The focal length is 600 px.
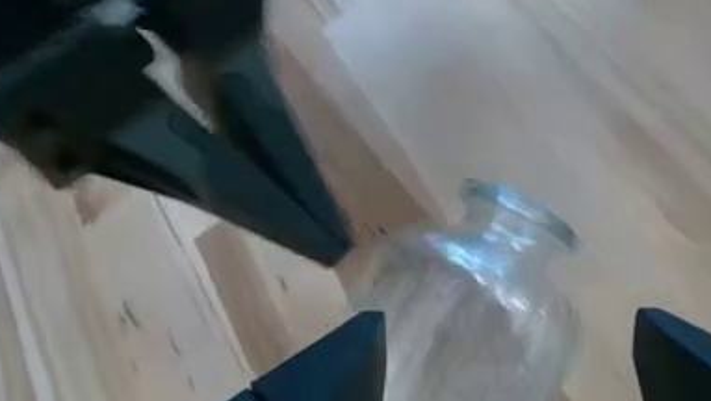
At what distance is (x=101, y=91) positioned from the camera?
139mm

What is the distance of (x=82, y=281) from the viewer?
270 mm

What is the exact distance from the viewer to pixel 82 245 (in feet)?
0.908

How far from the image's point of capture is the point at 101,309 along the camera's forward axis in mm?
260

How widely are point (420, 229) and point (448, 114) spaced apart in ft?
0.145

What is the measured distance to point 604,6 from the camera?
0.206 metres

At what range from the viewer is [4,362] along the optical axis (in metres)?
0.273

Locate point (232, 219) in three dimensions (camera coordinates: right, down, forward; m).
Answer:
(-0.030, 0.005, 0.158)

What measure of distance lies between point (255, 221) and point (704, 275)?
12.8 centimetres

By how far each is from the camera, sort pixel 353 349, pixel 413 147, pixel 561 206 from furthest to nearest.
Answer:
pixel 413 147 > pixel 561 206 > pixel 353 349

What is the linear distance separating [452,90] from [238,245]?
10.1cm

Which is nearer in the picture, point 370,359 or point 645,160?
point 370,359

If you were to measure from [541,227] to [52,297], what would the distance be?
20.6cm

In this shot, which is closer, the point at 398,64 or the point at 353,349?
the point at 353,349

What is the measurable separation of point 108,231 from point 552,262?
0.187 meters

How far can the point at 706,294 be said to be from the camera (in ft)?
0.530

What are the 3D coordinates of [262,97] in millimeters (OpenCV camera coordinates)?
(-21, -24, 152)

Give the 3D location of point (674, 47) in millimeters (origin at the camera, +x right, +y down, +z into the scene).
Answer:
(107, -52, 190)

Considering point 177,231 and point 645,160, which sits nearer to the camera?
point 645,160

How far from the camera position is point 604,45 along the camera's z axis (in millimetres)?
201

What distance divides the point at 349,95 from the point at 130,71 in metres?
0.112

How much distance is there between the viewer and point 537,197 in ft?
0.637

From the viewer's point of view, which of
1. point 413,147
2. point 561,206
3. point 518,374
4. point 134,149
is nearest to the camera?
point 134,149
